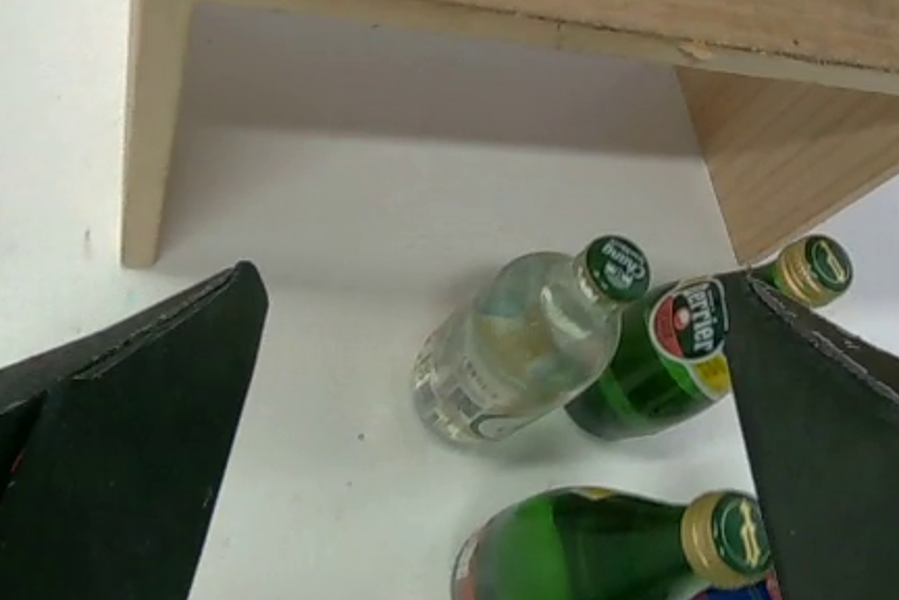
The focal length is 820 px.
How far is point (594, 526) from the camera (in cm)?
30.1
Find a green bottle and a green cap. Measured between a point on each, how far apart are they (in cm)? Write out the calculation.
Green bottle: at (575, 569), depth ~ 30.0 cm
Green cap: at (617, 263), depth ~ 30.3 cm
Difference across the image ~ 11.4 cm
Depth difference = 30.3 - 30.0 = 0.3 cm
Total distance = sqrt(difference across the image**2 + depth difference**2) = sqrt(11.4**2 + 0.3**2) = 11.4 cm
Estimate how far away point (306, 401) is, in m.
0.398
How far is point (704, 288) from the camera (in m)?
0.370
